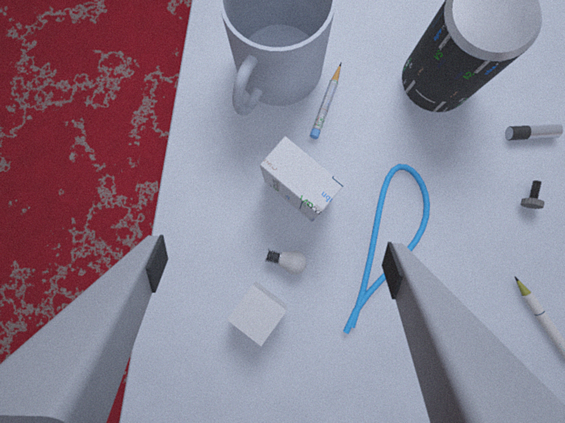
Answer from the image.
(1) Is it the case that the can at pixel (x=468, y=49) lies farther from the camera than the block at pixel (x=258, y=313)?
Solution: No
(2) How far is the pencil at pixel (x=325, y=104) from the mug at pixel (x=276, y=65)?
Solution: 3.5 inches
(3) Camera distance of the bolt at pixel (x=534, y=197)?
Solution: 13.9 inches
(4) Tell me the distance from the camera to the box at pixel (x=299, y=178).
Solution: 11.5 inches
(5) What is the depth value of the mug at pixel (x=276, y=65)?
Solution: 11.6 inches
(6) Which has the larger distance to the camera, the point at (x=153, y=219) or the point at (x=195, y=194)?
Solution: The point at (x=153, y=219)
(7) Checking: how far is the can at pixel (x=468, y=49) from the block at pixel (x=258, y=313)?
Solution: 10.6 inches
